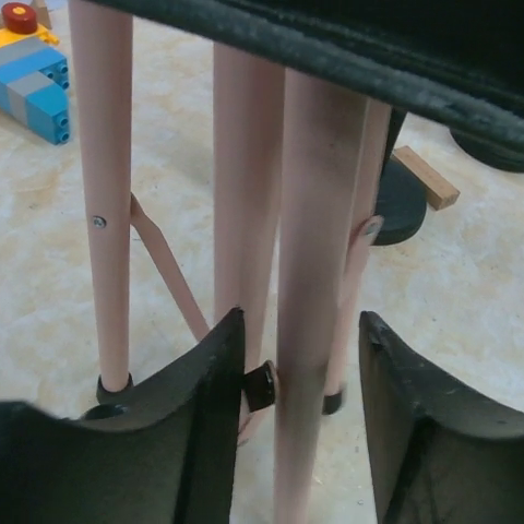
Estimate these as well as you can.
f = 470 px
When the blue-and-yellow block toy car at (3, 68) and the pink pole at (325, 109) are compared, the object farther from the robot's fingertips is the blue-and-yellow block toy car.
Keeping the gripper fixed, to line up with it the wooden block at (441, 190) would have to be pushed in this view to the left.
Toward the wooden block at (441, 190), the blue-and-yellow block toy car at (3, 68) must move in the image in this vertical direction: down.
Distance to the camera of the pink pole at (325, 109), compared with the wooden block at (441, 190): closer.
